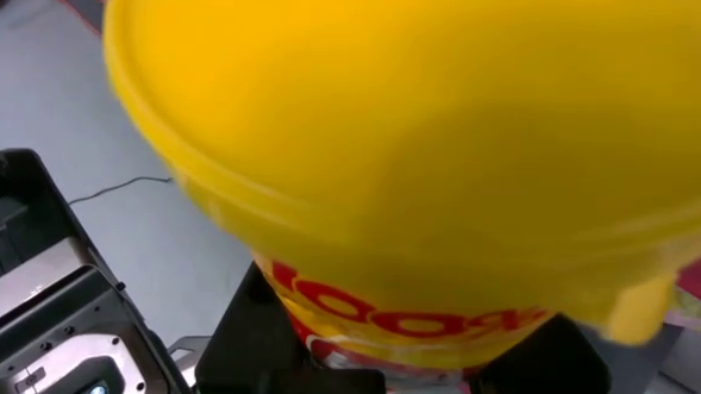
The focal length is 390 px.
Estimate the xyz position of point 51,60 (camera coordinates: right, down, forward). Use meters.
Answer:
(-1.407, -0.644, 1.839)

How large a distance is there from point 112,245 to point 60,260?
108.8 cm

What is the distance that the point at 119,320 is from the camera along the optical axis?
0.398 meters

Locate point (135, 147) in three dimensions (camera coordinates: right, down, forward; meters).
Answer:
(-0.834, -0.192, 1.509)

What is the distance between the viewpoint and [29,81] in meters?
1.800

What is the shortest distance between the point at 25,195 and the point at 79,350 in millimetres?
214

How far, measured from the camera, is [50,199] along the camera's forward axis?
46.6 cm

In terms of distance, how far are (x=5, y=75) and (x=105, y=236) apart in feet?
3.752

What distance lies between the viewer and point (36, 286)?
40.4 centimetres

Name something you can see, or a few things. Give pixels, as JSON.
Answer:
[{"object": "lid", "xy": [420, 142]}]

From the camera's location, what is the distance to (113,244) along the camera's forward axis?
137.0cm

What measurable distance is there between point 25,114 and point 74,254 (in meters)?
1.744

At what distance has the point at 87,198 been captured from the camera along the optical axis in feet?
4.779

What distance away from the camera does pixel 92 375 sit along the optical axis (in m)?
0.369

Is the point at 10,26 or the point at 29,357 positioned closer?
the point at 29,357

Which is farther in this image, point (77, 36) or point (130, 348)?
point (77, 36)

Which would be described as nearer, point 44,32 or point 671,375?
point 671,375

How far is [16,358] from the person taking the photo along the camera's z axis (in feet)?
1.226
